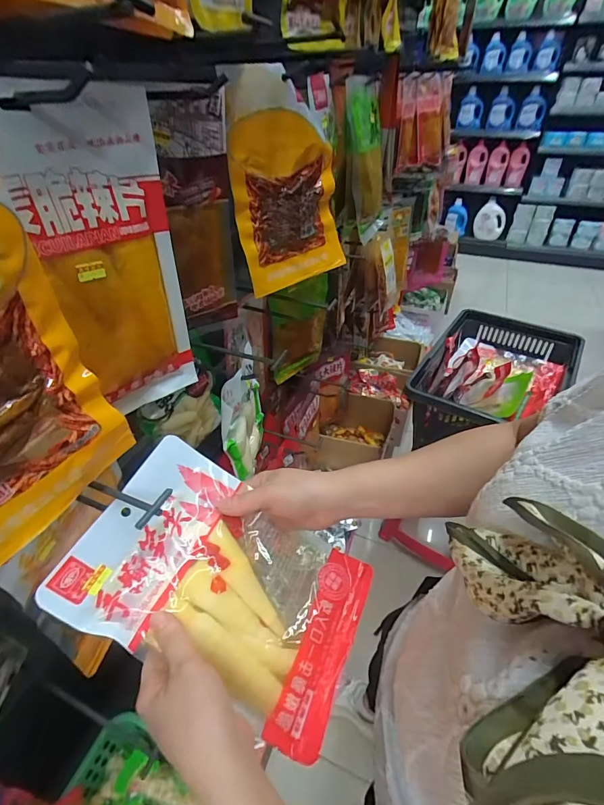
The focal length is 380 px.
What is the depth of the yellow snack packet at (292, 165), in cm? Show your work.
Edge pixels: (265, 62), (292, 286)
Real size: about 29.5 cm
Size in the image = sqrt((292 - 265)^2 + (286 - 62)^2) = 226 px
Depth = focal length * real size / size in the image = 380 * 29.5 / 226 = 49.6 cm
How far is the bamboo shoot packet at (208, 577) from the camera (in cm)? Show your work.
Edge pixels: (39, 585), (321, 754)
Real size: about 28.8 cm
Size in the image = sqrt((321 - 39)^2 + (754 - 585)^2) = 329 px
Depth = focal length * real size / size in the image = 380 * 28.8 / 329 = 33.3 cm
